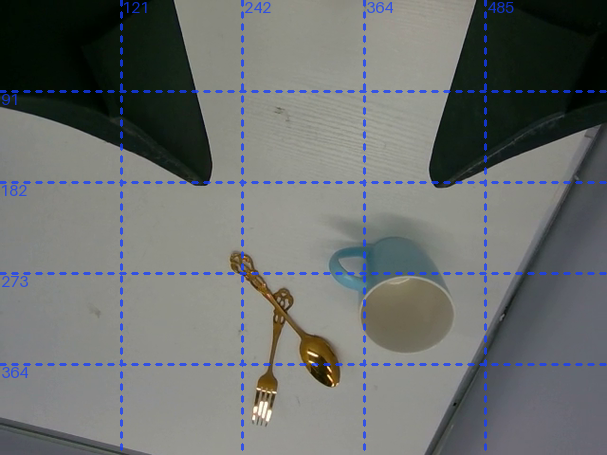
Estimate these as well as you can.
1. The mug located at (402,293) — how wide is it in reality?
Looks like 78 mm.
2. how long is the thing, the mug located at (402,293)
Somewhere around 116 mm.
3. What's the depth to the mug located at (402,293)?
Estimated at 393 mm.
